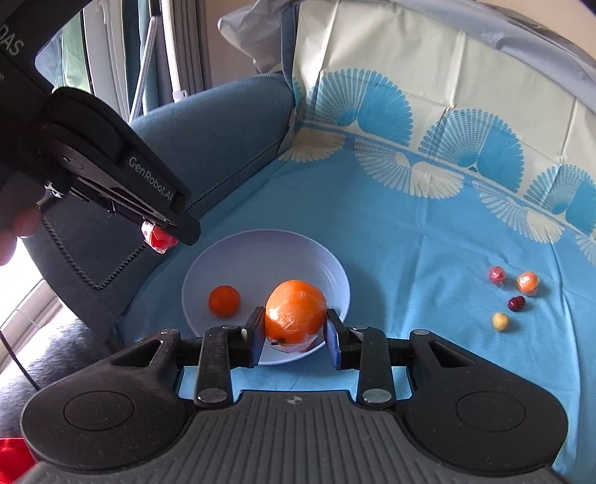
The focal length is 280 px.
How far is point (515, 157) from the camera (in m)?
0.481
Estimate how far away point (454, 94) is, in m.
0.481
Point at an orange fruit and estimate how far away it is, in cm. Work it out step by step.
Position in the image: (297, 306)
Opposite edges: (292, 344), (298, 280)
Apparent size = sqrt((298 - 292)^2 + (344 - 280)^2) = 64 px
Physical size ≈ 3.1 cm
Depth = focal length * physical size / apparent size = 280 * 3.1 / 64 = 13.6 cm
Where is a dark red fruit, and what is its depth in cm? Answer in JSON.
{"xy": [516, 303], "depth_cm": 31.3}
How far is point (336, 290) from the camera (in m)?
0.336
